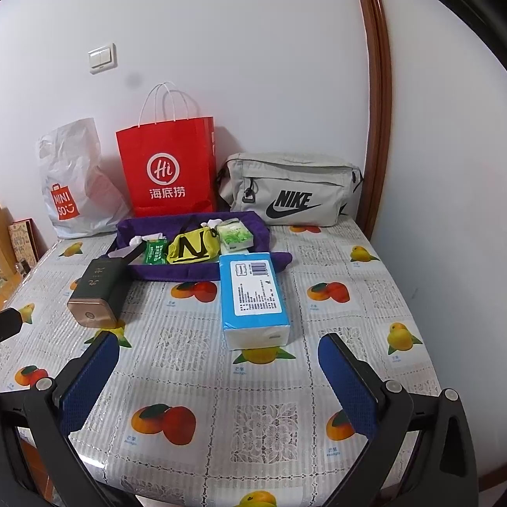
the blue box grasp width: 3.4 inches
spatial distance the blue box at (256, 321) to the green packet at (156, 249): 12.1 inches
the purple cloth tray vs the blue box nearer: the blue box
